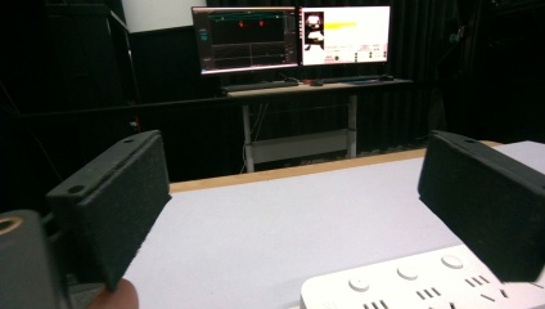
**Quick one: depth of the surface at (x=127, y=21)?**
199.2 cm

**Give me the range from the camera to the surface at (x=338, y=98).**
251.2 cm

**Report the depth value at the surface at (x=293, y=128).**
250.1 cm

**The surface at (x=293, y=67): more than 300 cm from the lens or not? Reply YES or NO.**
NO

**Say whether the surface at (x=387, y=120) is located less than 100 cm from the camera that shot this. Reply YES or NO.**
NO

